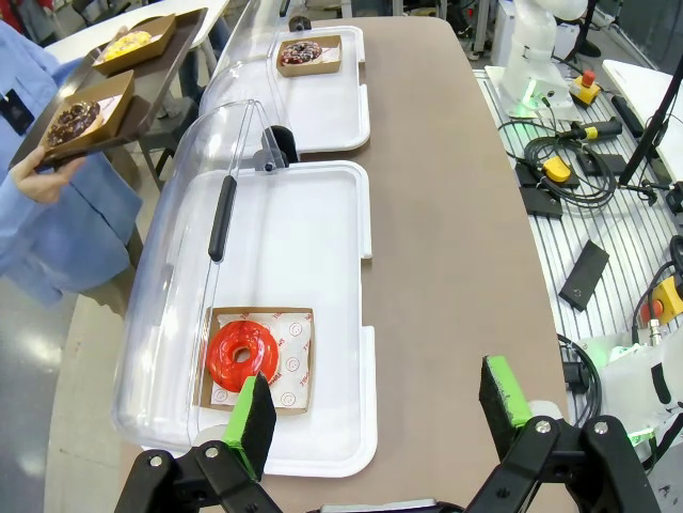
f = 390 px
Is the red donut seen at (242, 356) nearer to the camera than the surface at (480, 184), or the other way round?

red donut seen at (242, 356)

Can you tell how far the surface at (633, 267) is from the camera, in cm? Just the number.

64.7

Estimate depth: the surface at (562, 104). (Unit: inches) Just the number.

33.9

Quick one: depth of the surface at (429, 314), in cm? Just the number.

49.5

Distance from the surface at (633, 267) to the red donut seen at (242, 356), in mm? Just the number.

762

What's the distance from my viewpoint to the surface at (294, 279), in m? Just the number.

0.529

